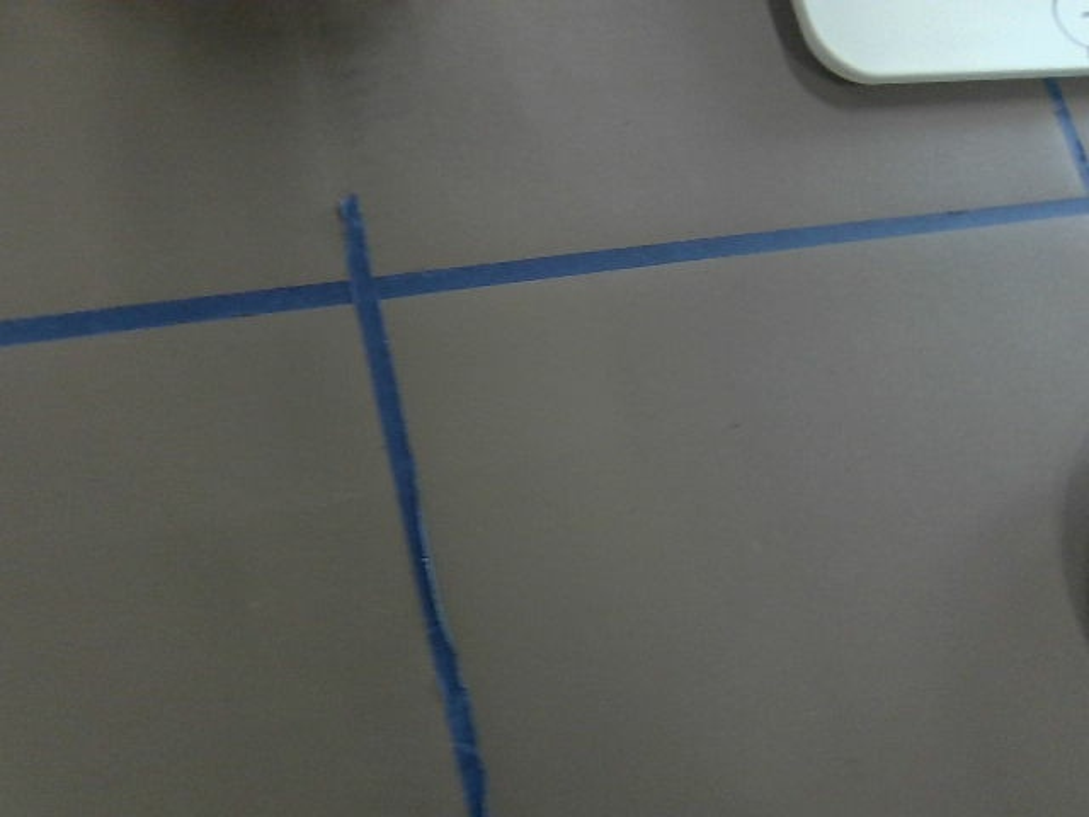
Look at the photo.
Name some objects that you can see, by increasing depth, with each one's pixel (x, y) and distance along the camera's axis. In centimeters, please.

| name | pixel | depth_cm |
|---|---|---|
| blue tape | [458, 712] | 29.6 |
| blue tape | [336, 293] | 31.9 |
| blue tape | [487, 274] | 33.6 |
| white plastic tray | [863, 41] | 40.3 |
| blue tape | [1074, 143] | 44.0 |

